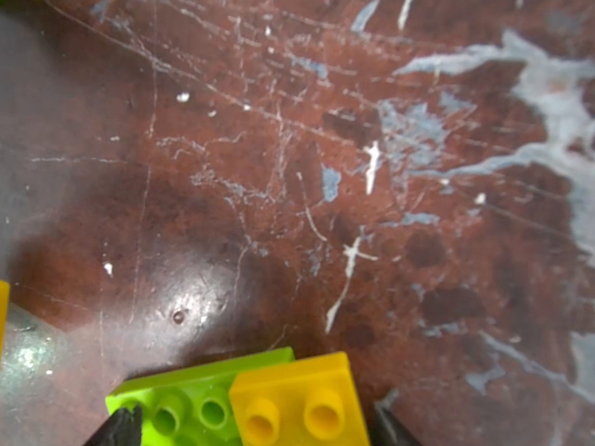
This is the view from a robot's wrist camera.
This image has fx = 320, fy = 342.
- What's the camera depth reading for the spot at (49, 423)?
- ~11.1 cm
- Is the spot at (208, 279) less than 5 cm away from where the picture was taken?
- no
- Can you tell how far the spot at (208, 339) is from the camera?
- ~10.2 cm
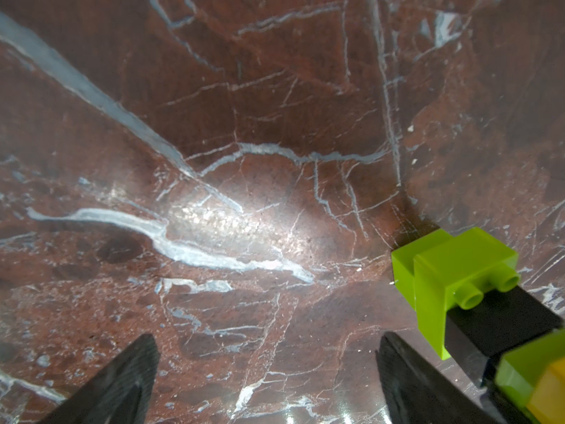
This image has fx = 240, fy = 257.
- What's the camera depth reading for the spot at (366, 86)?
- ~9.2 cm
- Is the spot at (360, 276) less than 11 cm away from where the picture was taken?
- no
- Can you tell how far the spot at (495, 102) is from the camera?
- ~11.1 cm
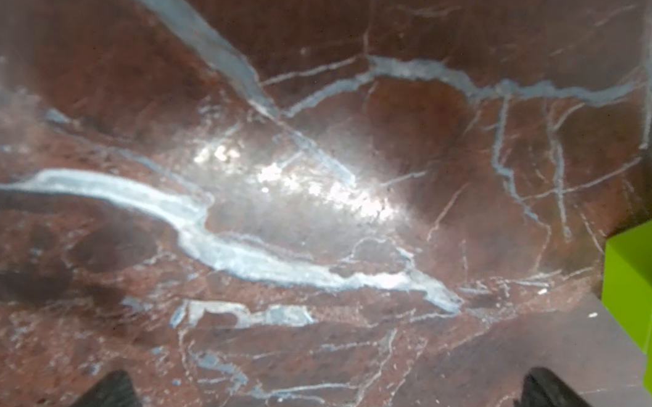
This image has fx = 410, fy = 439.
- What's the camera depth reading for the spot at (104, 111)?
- ~7.3 cm
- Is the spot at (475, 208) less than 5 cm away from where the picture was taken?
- no
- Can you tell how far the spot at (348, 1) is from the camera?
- ~7.0 cm
